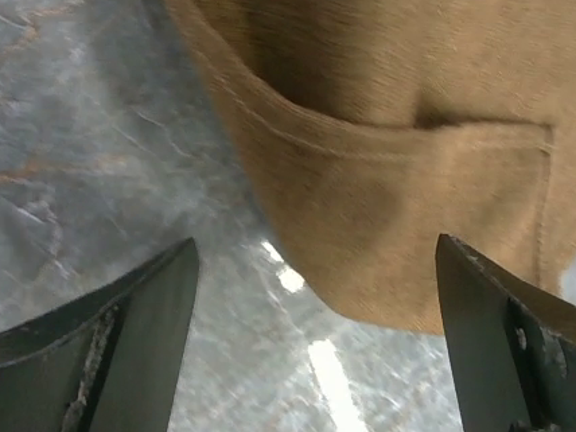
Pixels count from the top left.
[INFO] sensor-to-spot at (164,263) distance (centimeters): 12.6
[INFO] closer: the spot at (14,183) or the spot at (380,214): spot at (14,183)
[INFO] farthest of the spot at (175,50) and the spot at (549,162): spot at (549,162)
